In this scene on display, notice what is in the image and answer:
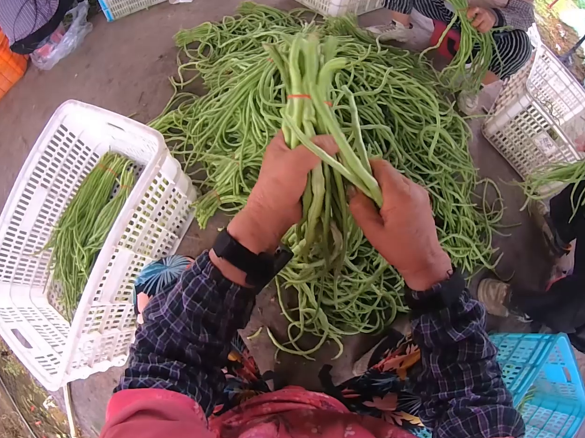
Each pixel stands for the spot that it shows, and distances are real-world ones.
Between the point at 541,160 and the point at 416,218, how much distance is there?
1110 mm

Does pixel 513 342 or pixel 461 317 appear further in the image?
pixel 513 342

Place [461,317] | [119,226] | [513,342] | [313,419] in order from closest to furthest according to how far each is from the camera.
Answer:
[461,317]
[313,419]
[119,226]
[513,342]

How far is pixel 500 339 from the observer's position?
65.8 cm

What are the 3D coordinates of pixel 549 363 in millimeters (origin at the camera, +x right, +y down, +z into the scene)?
(770, 408, 515)

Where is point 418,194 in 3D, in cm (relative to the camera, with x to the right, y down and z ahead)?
(11.9, -2.5, 25.6)

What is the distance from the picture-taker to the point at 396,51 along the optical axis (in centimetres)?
95.8

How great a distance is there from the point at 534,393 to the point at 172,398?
45.46 inches

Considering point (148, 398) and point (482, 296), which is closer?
point (148, 398)

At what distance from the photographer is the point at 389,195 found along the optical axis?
256 mm

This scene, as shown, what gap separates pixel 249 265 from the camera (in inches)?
11.11

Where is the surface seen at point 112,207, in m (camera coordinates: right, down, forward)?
(-0.527, -0.044, 0.727)

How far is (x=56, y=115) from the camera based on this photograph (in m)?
0.53

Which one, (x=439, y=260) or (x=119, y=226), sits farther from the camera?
(x=119, y=226)

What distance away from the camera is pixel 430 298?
0.842 ft

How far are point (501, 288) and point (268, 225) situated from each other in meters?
0.86

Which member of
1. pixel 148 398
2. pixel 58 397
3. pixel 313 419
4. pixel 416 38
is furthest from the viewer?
pixel 416 38

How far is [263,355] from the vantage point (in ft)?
2.31

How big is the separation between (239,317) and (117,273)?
0.42 meters

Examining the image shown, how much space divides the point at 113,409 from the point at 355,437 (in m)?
0.24

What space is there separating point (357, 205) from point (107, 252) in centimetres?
46.7

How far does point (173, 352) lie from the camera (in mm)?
245

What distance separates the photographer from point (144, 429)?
0.495 feet
